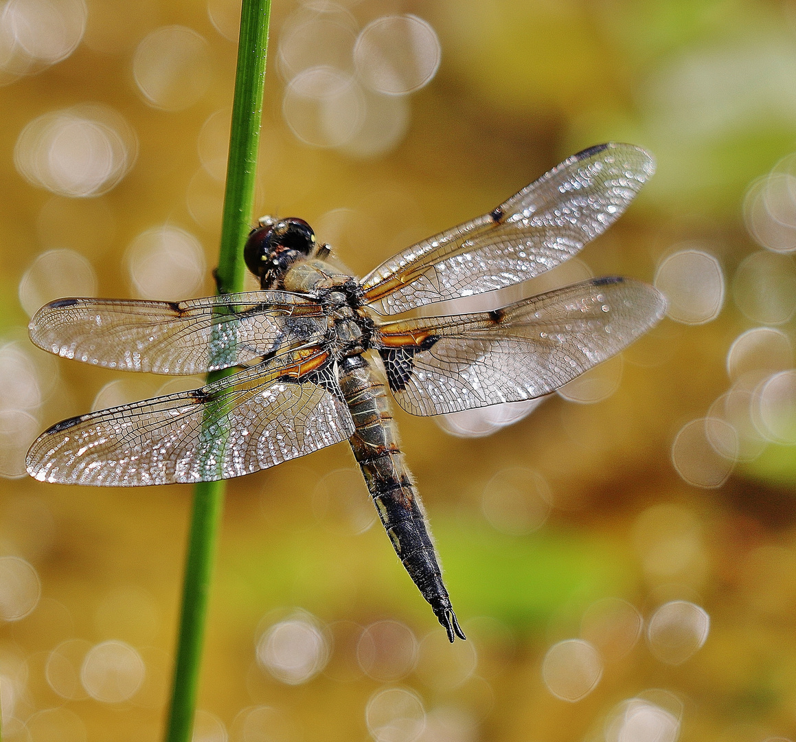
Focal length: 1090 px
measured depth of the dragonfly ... 110 mm
